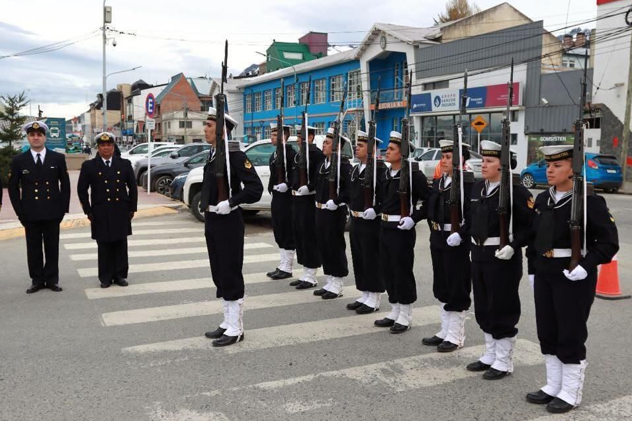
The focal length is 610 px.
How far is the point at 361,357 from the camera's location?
208 inches

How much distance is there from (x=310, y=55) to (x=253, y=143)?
2160 inches

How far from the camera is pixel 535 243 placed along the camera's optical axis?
4313mm

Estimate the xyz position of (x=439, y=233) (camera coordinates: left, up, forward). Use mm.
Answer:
(-1119, -206, 5486)

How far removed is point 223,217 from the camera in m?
5.65

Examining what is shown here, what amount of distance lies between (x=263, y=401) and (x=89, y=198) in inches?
190

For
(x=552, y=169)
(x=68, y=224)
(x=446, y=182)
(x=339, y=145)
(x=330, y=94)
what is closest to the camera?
(x=552, y=169)

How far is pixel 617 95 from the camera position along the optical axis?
26.8 metres

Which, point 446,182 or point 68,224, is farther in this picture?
point 68,224

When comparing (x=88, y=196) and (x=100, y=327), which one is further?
(x=88, y=196)

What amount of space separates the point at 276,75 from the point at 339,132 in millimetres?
45682

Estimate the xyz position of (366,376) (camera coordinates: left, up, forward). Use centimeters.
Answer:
(-40, -132, 482)

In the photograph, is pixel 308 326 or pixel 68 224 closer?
pixel 308 326

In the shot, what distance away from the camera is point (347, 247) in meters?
11.0

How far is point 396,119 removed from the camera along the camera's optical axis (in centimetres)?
3986

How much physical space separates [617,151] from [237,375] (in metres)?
26.3

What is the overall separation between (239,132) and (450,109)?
31.7 metres

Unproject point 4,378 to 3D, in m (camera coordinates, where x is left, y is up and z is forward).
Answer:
(2.40, -1.29, 4.68)

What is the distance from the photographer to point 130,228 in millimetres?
8073

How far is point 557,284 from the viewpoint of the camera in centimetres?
416

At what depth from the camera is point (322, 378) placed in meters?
4.76

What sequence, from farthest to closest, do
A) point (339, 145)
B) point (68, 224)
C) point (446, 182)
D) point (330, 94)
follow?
point (330, 94) → point (68, 224) → point (339, 145) → point (446, 182)

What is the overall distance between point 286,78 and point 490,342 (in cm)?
4813
